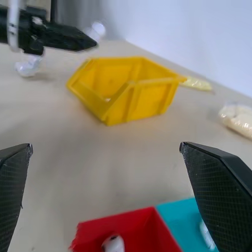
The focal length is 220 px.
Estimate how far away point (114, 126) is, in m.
0.392
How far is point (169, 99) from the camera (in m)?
0.404
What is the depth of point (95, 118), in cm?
40.4
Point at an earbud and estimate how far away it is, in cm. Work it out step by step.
Position in the image: (113, 247)
Endpoints: (103, 250), (124, 250)
Size in pixels = 124 - 103 = 21 px
Physical size ≈ 1.8 cm
Distance = focal length * physical size / size in pixels = 220 * 1.8 / 21 = 18.9 cm
